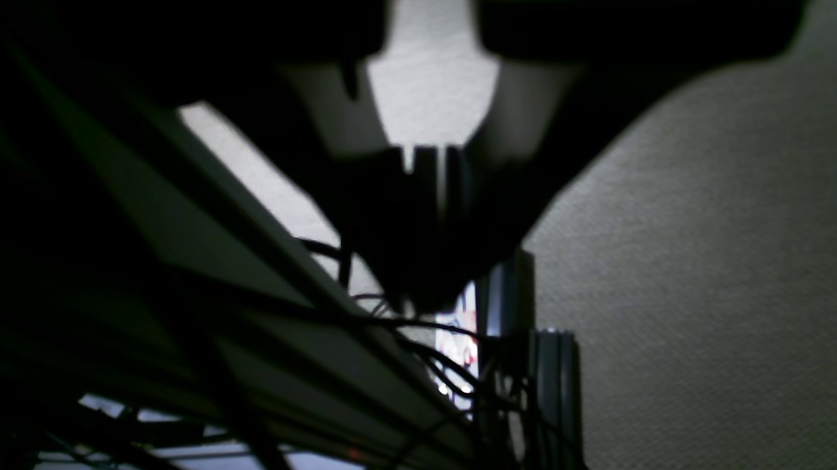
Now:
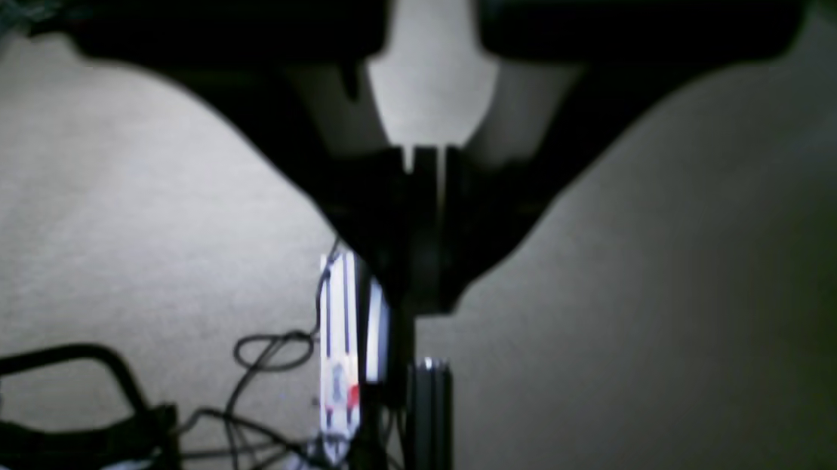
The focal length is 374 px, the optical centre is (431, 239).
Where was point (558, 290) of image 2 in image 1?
[711, 261]
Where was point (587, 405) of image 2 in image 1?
[755, 390]
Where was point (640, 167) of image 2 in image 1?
[808, 130]
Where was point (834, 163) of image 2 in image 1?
out of view
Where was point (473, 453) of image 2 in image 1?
[603, 428]
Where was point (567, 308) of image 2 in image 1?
[726, 282]
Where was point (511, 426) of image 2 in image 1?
[652, 405]
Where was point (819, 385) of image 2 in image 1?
out of view
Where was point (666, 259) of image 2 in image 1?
out of view
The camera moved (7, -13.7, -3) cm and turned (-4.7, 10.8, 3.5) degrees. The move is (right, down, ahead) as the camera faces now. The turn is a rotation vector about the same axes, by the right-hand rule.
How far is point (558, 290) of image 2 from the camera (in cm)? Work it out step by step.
In image 1: (711, 261)
Lens distortion: too large to triangulate
Depth by eye ~ 70.9 cm
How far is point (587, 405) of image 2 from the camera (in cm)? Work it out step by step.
In image 1: (755, 390)
Lens distortion: too large to triangulate
Depth by eye ~ 62.1 cm
